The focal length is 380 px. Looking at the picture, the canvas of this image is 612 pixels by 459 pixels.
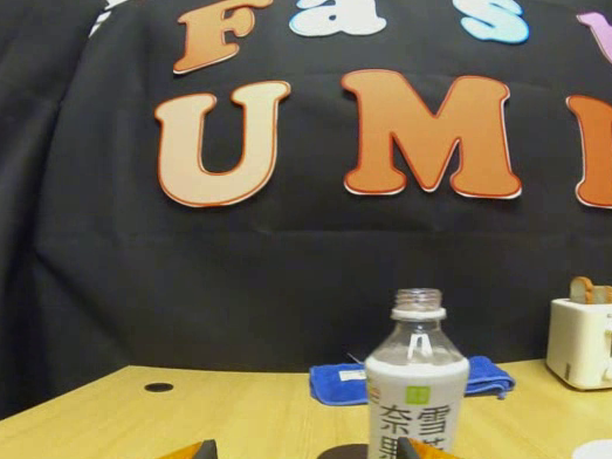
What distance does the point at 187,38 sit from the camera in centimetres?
81.0

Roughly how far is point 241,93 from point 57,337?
2.558 feet

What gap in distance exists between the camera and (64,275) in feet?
2.497

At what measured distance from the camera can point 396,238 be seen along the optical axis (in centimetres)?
70.2

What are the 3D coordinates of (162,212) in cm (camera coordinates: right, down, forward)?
(-30.4, -4.9, 75.5)

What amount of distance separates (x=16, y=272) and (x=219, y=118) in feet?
2.095

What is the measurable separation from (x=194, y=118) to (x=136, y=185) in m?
0.209

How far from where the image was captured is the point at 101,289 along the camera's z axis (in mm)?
751

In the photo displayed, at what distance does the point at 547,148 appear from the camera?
0.680m

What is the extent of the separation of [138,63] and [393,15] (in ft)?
2.105

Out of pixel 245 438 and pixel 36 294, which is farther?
pixel 36 294

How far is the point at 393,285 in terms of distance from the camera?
2.280 feet

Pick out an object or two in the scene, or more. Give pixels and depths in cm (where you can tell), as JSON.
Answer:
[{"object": "folded blue towel", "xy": [337, 381], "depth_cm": 60.4}, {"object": "white toaster", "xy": [592, 342], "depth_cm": 47.1}, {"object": "uncapped water bottle", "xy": [415, 419]}]

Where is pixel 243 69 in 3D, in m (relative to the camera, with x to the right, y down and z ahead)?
(-0.135, -0.412, 0.764)

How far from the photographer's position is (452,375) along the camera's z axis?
0.573ft

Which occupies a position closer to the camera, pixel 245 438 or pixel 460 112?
pixel 245 438

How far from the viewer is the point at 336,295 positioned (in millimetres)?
702
